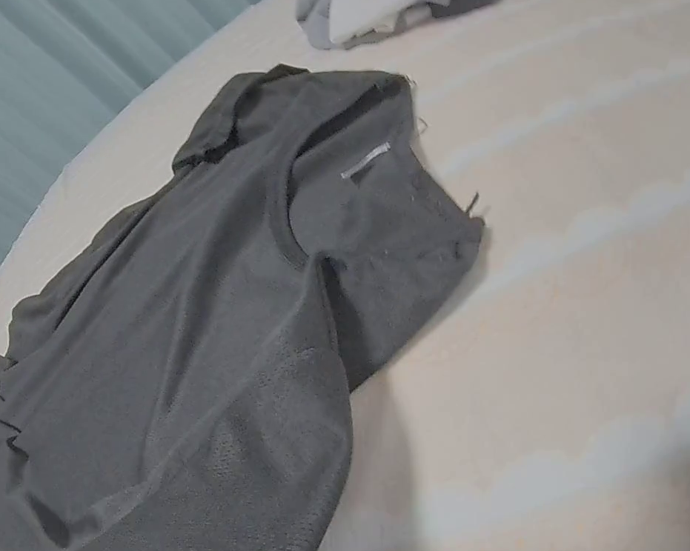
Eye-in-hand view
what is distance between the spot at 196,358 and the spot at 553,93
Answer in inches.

9.5in

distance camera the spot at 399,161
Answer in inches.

8.1in

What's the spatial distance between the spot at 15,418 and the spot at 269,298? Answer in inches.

11.5in

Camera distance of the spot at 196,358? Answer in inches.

7.3in

